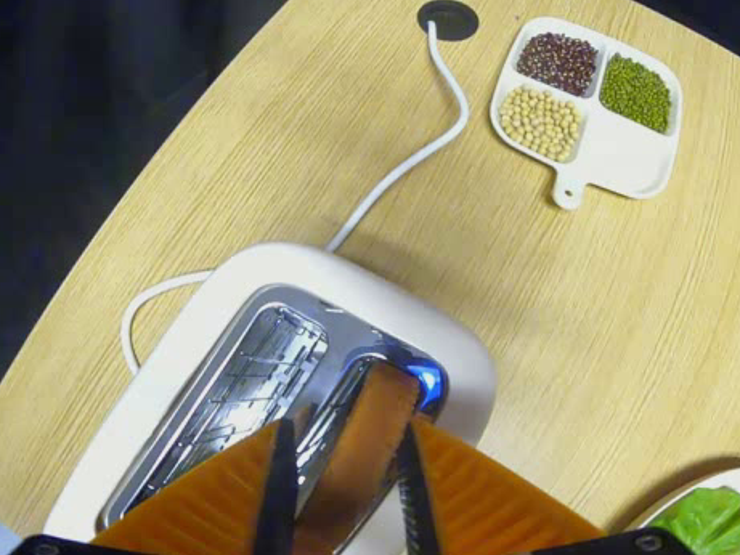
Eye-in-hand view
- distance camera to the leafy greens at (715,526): 30 centimeters
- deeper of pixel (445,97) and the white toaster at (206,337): pixel (445,97)
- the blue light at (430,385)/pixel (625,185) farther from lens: pixel (625,185)
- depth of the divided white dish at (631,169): 36 centimeters
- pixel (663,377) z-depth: 34 centimeters
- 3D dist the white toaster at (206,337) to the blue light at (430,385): 8 centimeters
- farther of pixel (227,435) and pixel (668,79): pixel (668,79)
